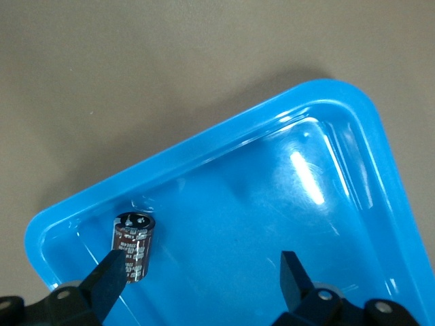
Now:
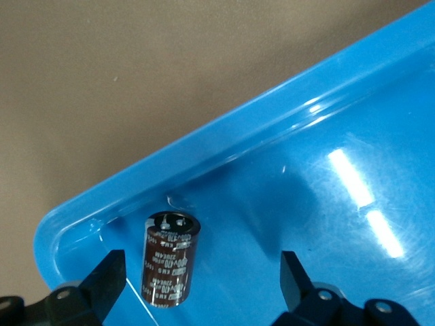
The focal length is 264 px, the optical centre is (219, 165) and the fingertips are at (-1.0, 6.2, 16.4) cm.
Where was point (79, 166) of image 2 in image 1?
[60, 178]
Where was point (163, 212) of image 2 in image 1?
[127, 212]
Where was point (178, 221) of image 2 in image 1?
[138, 220]
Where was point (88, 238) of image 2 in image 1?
[67, 233]
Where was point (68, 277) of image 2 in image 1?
[52, 263]
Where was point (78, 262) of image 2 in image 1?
[60, 252]
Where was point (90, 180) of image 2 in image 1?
[69, 189]
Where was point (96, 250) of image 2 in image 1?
[74, 242]
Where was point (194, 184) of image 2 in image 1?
[153, 191]
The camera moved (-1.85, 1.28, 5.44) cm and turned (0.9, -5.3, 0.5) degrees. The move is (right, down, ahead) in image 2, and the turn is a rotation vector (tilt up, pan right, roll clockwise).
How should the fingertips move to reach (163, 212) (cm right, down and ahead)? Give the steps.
Same point in image 1: (127, 212)
Lens distortion: small
With the camera's turn undone = (127, 212) rotated by (-0.9, 5.3, -0.5) degrees = (154, 216)
Parallax in x = 154 − 163 = -9 px, too small to triangulate
Estimated depth ≈ 15.0 cm
Right of the camera = (x − centre x) × depth ÷ focal length = (163 − 219) × 15.0 ÷ 264 = -3.2 cm
Down from the camera = (y − centre y) × depth ÷ focal length = (212 − 165) × 15.0 ÷ 264 = 2.7 cm
From the fingertips = (right, down, depth) − fingertips = (-3.2, 2.7, 15.0) − (-1.0, 6.2, 16.4) = (-2.2, -3.5, -1.4) cm
Would the fingertips close on that exact spot? no
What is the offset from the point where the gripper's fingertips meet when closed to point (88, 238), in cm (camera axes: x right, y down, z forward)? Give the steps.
Same point in image 1: (67, 233)
Lens distortion: small
With the camera's turn undone = (67, 233) rotated by (-0.9, 5.3, -0.5) degrees = (98, 235)
Parallax in x = 98 − 88 = 10 px
Pixels from centre = 98 − 219 = -121 px
Depth = (focal length × move right − pixels from centre × move ahead) ÷ parallax = (264 × (-1.85) − (-121) × 5.44) ÷ 10 = (-488.4 − (-658.24)) ÷ 10 = 169.84 ÷ 10 = 17.0 cm
Right of the camera = (x − centre x) × depth ÷ focal length = (88 − 219) × 17.0 ÷ 264 = -8.4 cm
Down from the camera = (y − centre y) × depth ÷ focal length = (238 − 165) × 17.0 ÷ 264 = 4.7 cm
From the fingertips = (right, down, depth) − fingertips = (-8.4, 4.7, 17.0) − (-1.0, 6.2, 16.4) = (-7.4, -1.5, 0.6) cm
Would the fingertips close on that exact spot? no
